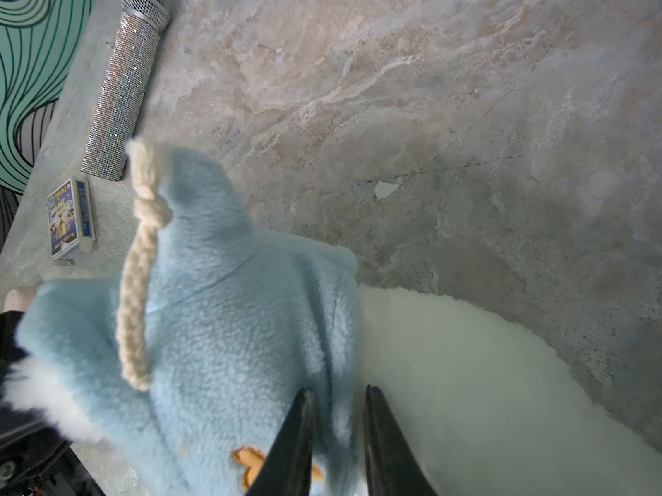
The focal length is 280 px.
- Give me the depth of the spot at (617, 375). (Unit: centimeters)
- about 16.7 centimeters
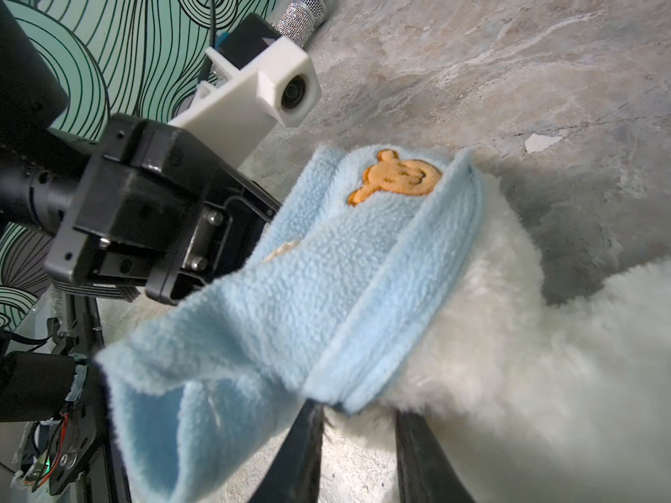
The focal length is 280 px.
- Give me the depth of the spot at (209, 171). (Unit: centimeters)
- about 13.2 centimeters
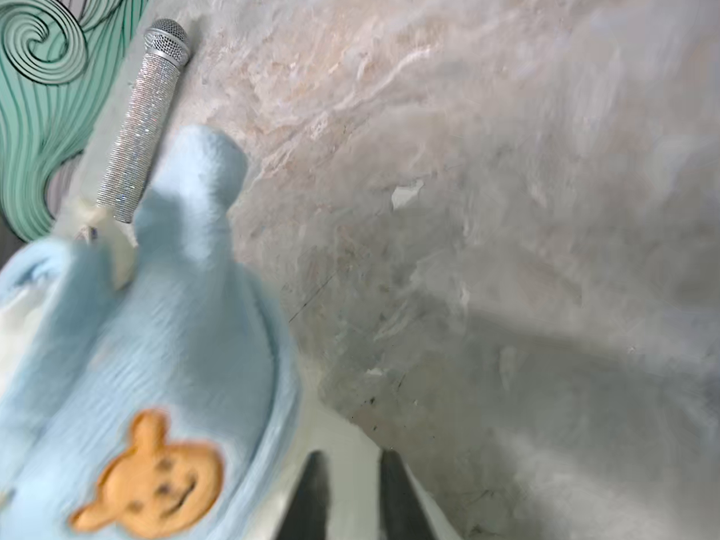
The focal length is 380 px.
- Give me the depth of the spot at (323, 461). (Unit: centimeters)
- about 8.9 centimeters
